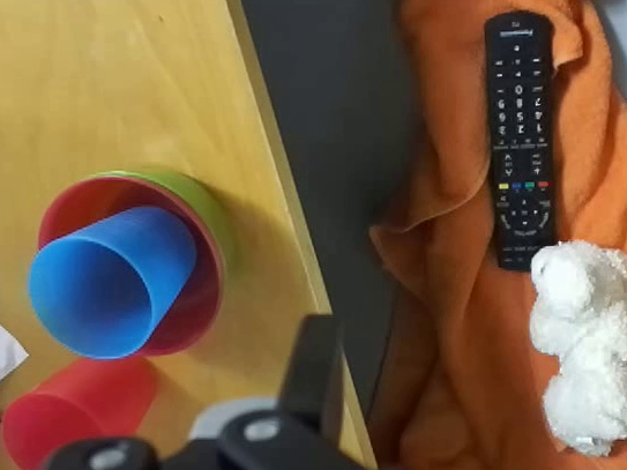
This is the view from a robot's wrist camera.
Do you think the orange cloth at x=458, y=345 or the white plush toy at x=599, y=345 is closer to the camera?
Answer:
The white plush toy
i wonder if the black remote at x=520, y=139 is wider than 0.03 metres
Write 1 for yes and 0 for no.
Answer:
1
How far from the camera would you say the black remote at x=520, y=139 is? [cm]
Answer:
About 67.8 centimetres
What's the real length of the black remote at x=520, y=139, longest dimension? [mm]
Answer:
About 211 millimetres
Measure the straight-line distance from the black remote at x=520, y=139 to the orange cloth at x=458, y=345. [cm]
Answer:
About 19.7 centimetres
